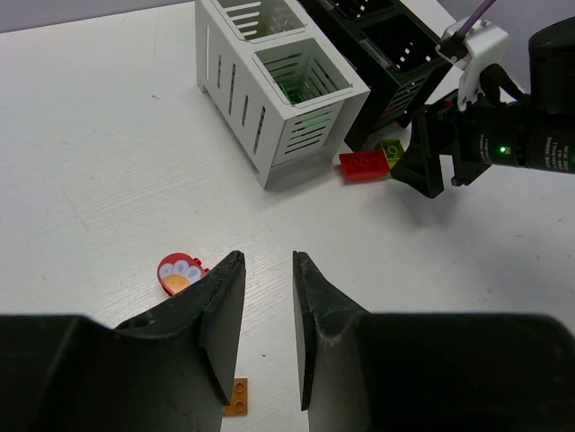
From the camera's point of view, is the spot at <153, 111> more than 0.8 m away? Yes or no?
no

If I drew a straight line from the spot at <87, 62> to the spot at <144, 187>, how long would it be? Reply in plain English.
Just about 0.21 m.

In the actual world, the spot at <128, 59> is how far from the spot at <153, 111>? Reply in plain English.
Approximately 0.10 m.

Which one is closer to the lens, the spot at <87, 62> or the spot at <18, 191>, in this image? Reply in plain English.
The spot at <18, 191> is nearer the lens.

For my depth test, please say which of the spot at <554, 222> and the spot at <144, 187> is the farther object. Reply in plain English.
Probably the spot at <554, 222>.

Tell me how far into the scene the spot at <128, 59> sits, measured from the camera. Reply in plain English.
The camera is 0.49 m from the spot at <128, 59>.

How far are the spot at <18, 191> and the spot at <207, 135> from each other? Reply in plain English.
Best guess: 0.22 m.

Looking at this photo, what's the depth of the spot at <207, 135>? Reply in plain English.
Approximately 0.46 m.

